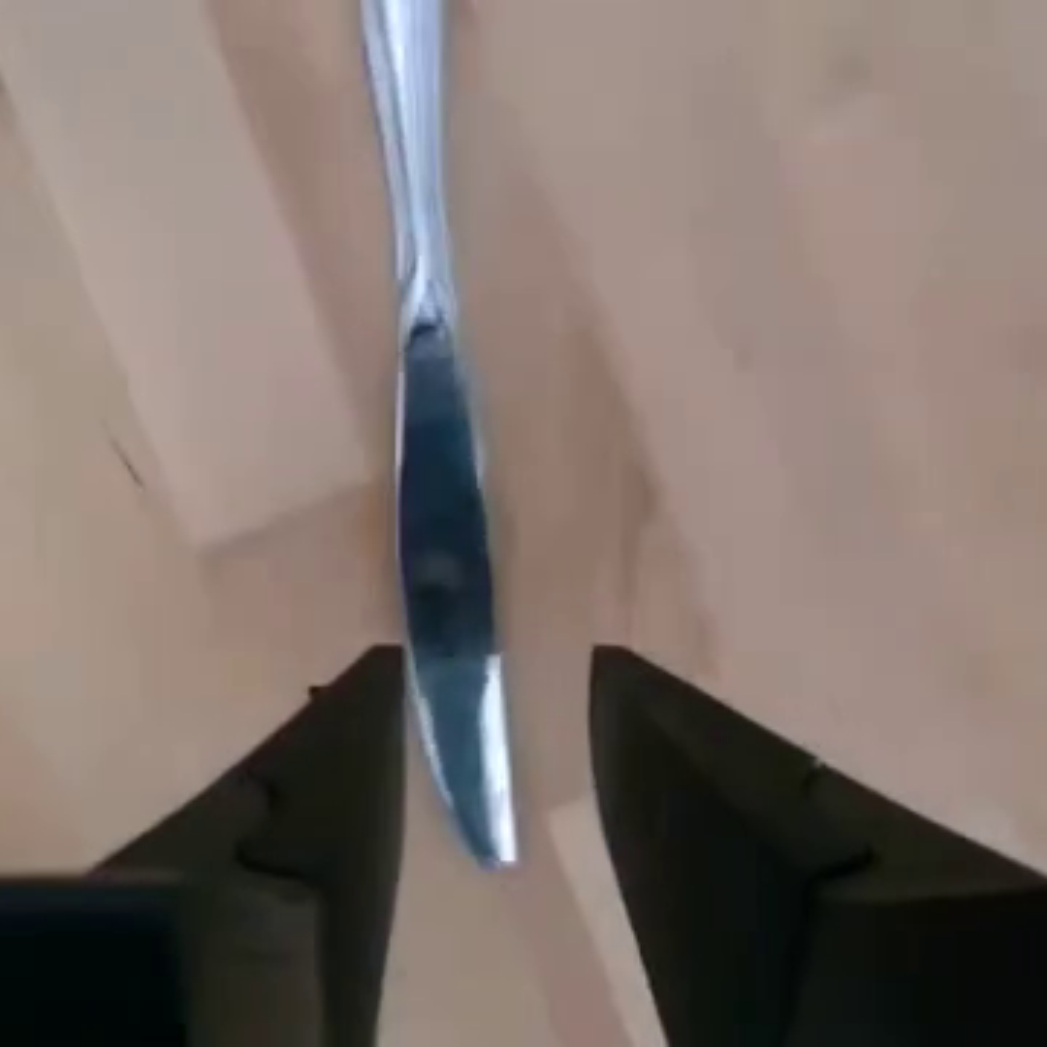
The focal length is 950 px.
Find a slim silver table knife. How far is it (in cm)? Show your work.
Pixel: (443, 551)
Edge pixels: (398, 436), (476, 429)
Size in the image = √((476 - 398)² + (436 - 429)²) = 78 px
Actual size ≈ 1.4 cm
Depth = focal length × actual size / size in the image = 950 × 1.4 / 78 = 17.1 cm
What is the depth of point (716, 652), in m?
0.177
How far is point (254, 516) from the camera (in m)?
0.169
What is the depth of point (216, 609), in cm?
17.2
